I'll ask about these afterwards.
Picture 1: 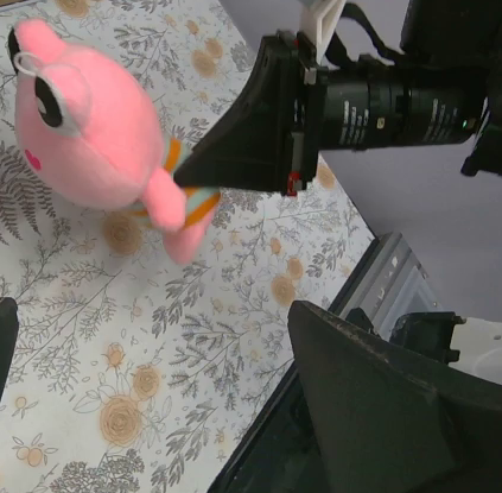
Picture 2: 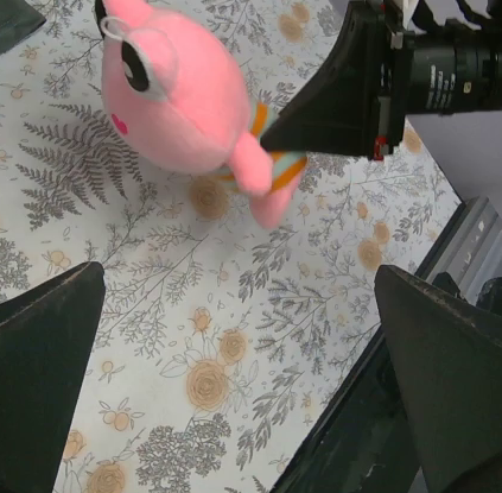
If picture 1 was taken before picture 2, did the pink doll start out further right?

no

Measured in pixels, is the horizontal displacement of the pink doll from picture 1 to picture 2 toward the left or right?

right

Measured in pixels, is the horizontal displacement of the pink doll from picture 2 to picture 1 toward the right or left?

left

